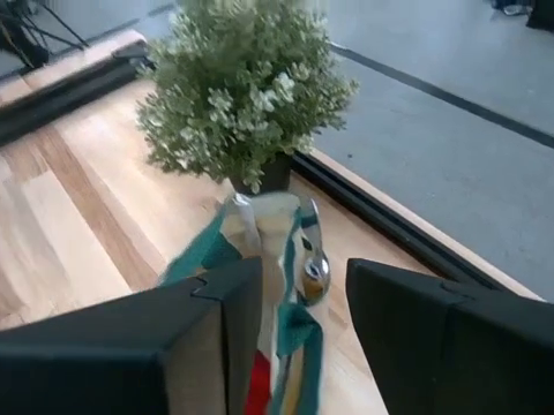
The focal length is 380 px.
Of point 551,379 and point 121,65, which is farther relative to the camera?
point 121,65

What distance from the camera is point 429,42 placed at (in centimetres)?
240.9

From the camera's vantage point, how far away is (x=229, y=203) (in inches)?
9.57

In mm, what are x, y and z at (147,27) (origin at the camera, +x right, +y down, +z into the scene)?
(-1024, -1422, 2933)

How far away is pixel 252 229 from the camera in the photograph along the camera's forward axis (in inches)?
9.02

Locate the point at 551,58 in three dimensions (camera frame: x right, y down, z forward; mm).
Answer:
(1586, -865, 2188)

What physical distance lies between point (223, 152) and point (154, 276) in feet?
0.52

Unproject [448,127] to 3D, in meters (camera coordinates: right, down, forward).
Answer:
(0.852, -0.399, 1.878)

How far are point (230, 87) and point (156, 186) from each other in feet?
0.71

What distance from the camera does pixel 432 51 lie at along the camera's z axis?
7.674 ft

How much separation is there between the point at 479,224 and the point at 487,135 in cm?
56.5

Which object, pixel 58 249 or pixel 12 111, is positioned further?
pixel 12 111

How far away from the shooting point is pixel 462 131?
72.88 inches

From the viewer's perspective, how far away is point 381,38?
2482mm

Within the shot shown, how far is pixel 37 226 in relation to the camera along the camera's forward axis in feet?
1.44

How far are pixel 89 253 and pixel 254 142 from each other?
0.24 meters

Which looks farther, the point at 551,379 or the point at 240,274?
the point at 240,274

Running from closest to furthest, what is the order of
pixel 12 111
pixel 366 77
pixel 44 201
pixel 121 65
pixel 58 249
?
pixel 58 249 → pixel 44 201 → pixel 12 111 → pixel 121 65 → pixel 366 77

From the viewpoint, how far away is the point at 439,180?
166.1 cm

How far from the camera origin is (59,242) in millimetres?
418

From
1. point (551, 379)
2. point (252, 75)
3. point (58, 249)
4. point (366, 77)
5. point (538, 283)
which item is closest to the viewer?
point (551, 379)

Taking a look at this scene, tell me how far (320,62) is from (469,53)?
2.41m

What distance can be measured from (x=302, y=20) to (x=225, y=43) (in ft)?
0.22
